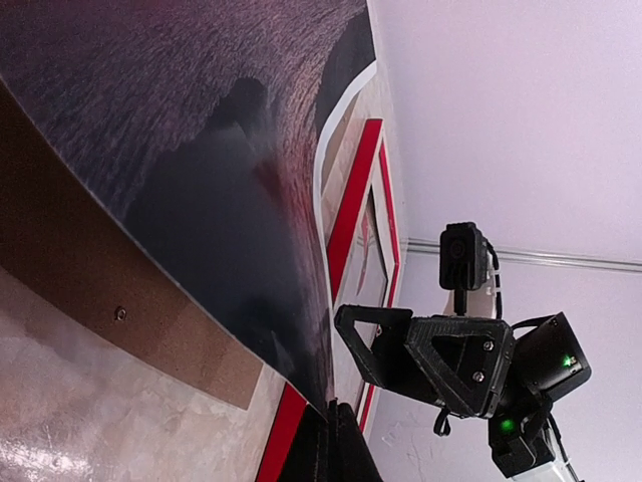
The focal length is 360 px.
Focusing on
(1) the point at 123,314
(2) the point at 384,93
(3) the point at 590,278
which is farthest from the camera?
(3) the point at 590,278

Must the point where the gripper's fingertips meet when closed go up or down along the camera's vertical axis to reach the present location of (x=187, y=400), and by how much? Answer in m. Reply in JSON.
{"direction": "down", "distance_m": 0.024}

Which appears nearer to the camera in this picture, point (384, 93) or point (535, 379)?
point (535, 379)

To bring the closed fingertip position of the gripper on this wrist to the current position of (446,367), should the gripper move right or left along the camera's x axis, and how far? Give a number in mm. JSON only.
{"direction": "right", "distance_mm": 74}

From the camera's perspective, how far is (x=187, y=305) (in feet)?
0.458

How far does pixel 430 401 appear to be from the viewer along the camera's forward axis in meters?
0.233

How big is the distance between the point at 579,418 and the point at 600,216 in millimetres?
505

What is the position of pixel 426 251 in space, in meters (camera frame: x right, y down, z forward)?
(0.297, 0.028, 0.979)

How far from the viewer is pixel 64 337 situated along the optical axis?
87mm

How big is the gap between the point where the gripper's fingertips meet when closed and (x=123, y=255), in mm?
83

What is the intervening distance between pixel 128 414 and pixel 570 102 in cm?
69.3

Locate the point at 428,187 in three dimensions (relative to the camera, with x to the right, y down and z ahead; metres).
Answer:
(0.246, -0.125, 0.787)

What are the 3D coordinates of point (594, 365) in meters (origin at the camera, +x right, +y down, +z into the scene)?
(0.714, 0.323, 0.698)

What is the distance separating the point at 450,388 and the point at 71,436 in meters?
0.200

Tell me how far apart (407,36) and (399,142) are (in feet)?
0.795

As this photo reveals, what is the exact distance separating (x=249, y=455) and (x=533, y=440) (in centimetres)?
25.4

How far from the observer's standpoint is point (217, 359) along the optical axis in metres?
0.162

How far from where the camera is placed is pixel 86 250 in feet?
0.302

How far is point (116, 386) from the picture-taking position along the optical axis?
0.108 m

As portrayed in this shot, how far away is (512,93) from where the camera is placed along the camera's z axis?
0.508 metres

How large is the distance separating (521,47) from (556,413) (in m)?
0.812

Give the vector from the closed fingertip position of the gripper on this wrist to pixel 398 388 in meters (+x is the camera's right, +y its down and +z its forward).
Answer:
(0.057, 0.061, 0.158)

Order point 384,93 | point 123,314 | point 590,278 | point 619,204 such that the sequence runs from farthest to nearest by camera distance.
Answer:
point 590,278 → point 619,204 → point 384,93 → point 123,314

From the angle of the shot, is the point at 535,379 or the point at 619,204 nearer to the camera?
the point at 535,379

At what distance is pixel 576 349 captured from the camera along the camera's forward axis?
0.237m

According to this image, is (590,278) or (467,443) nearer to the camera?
(467,443)

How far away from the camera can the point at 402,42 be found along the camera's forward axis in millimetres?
492
